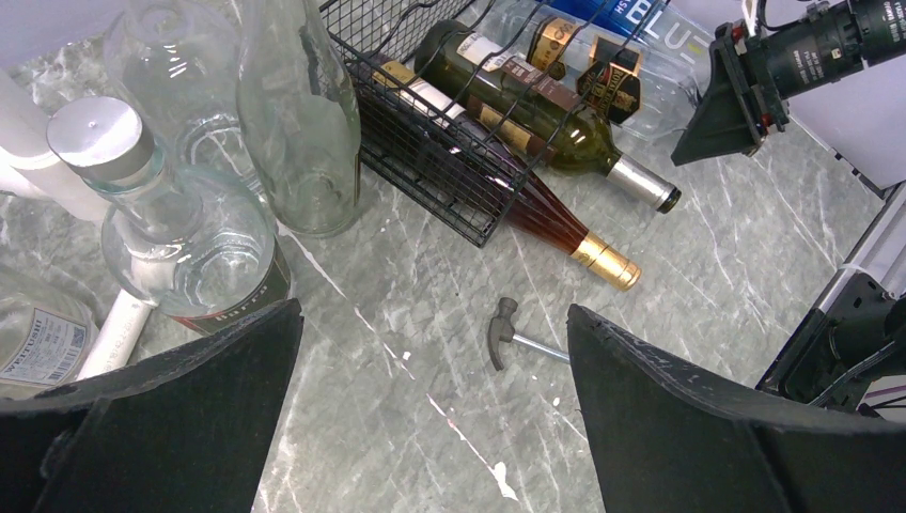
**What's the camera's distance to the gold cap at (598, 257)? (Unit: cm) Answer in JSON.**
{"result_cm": 42.0}

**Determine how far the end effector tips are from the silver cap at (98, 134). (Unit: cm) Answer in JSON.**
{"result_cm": 14.9}

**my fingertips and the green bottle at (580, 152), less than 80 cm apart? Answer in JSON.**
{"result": true}

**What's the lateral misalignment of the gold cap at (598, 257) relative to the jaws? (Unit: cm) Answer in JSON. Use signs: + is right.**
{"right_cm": 13.8}

